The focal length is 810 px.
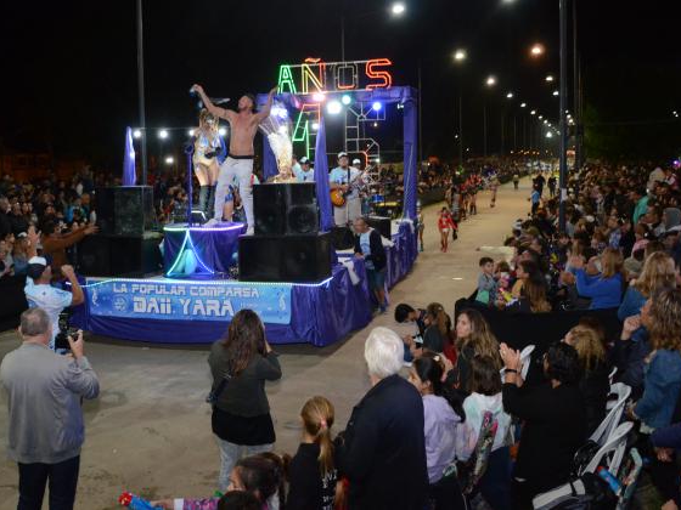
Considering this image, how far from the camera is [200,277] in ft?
41.1

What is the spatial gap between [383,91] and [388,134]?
39717 mm

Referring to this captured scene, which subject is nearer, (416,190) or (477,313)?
(477,313)

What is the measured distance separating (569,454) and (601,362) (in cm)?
104

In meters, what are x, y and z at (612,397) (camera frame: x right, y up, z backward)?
(2.17, -1.14, -6.57)

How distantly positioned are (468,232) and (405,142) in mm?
8234

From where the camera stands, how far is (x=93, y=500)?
21.5 feet

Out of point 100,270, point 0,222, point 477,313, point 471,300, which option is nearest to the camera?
point 477,313

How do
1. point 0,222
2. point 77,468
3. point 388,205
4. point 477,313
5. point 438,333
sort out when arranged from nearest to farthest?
point 77,468
point 477,313
point 438,333
point 0,222
point 388,205

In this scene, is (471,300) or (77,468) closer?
(77,468)

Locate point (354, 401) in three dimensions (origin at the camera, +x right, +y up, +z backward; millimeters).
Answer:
(159, -1678, -9281)

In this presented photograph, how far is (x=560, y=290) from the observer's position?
1018 centimetres

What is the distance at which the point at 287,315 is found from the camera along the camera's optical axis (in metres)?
11.6

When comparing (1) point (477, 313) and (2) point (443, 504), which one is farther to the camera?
(1) point (477, 313)

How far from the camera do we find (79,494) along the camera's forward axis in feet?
21.9

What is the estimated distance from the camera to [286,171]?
15.8 metres

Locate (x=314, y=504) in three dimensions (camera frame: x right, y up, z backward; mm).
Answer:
(-133, -1262, -4084)

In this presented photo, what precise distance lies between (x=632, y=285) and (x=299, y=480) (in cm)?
450

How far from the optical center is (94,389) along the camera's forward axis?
4.88m

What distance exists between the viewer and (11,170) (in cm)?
4722

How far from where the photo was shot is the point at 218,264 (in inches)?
504

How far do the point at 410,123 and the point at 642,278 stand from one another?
1280 cm

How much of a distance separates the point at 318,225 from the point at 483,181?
144ft
